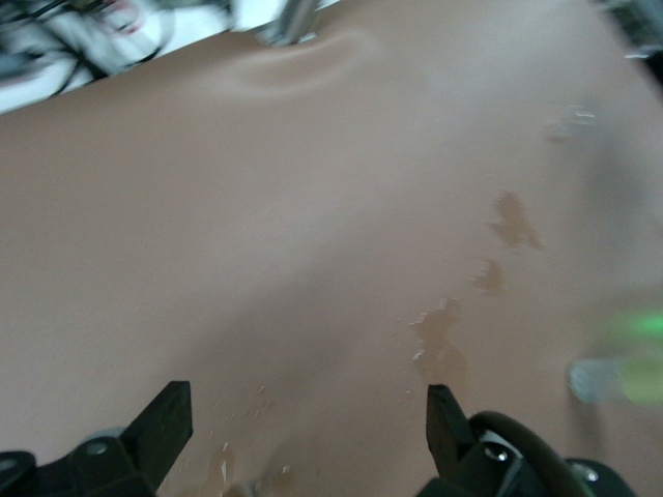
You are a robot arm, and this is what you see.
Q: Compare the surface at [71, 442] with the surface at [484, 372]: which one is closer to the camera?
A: The surface at [71, 442]
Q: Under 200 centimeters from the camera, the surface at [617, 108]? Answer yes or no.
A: Yes
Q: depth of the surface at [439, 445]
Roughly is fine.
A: 13 centimeters
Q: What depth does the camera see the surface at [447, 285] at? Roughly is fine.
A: 63 centimeters
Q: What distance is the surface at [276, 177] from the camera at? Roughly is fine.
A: 54 centimeters
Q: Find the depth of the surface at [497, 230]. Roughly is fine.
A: 72 centimeters
